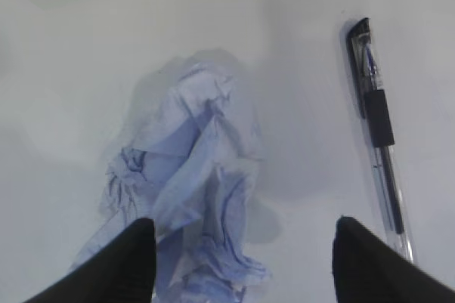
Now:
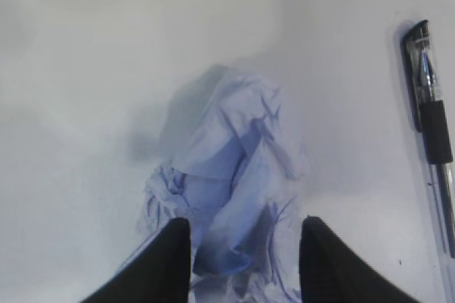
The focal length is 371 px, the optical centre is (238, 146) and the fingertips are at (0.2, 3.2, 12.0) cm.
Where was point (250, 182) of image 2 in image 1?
[200, 151]
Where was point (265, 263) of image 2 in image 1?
[217, 229]
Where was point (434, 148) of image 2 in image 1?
[377, 132]
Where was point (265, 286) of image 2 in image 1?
[217, 251]
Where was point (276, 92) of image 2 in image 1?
[229, 78]
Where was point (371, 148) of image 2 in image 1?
[322, 134]
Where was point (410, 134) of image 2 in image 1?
[357, 122]
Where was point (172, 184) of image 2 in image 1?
[132, 162]
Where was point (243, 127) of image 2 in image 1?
[198, 107]
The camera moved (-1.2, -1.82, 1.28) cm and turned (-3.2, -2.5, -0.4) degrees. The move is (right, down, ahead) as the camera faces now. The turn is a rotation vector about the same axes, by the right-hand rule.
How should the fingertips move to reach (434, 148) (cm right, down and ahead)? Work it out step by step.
Match in image 1: (377, 132)
Lens distortion: small
With the camera's turn undone = (377, 132) rotated by (3.2, 2.5, 0.4) degrees = (397, 112)
Disparity in x = 397 - 434 = -37 px
Pixels from centre = 397 - 238 = 159 px
Depth = (focal length × move right - pixels from centre × move ahead) / disparity = (371 × (-1.2) - 159 × 1.28) / (-37) = (-445.2 - 203.52) / (-37) = -648.72 / (-37) = 17.5 cm
Right of the camera = (x - centre x) × depth / focal length = (434 - 238) × 17.5 / 371 = 9.2 cm
Down from the camera = (y - centre y) × depth / focal length = (148 - 146) × 17.5 / 371 = 0.1 cm
From the fingertips = (right, down, depth) - fingertips = (9.2, 0.1, 17.5) - (0.2, 3.2, 12.0) = (9.0, -3.1, 5.5) cm
Between the fingers? no
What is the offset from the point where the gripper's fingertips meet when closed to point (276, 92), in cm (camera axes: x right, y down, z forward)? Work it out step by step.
Match in image 1: (229, 78)
Lens distortion: small
With the camera's turn undone = (229, 78) rotated by (3.2, 2.5, 0.4) degrees = (246, 56)
Disparity in y = 56 - 92 = -36 px
Pixels from centre = 56 - 146 = -90 px
Depth = (focal length × move down - pixels from centre × move ahead) / disparity = (371 × (-1.82) - (-90) × 1.28) / (-36) = (-675.22 - (-115.2)) / (-36) = -560.02 / (-36) = 15.6 cm
Right of the camera = (x - centre x) × depth / focal length = (276 - 238) × 15.6 / 371 = 1.6 cm
Down from the camera = (y - centre y) × depth / focal length = (92 - 146) × 15.6 / 371 = -2.3 cm
From the fingertips = (right, down, depth) - fingertips = (1.6, -2.3, 15.6) - (0.2, 3.2, 12.0) = (1.4, -5.5, 3.6) cm
Between the fingers? no
